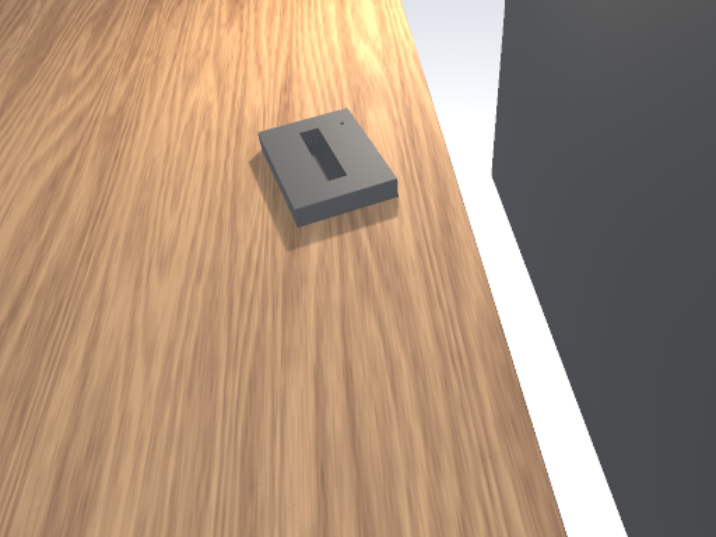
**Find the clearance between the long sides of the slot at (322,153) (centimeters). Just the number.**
3.0

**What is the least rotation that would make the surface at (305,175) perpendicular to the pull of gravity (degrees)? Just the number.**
0

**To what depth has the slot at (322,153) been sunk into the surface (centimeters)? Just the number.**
2.8

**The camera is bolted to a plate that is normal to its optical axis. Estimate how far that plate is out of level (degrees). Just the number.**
45

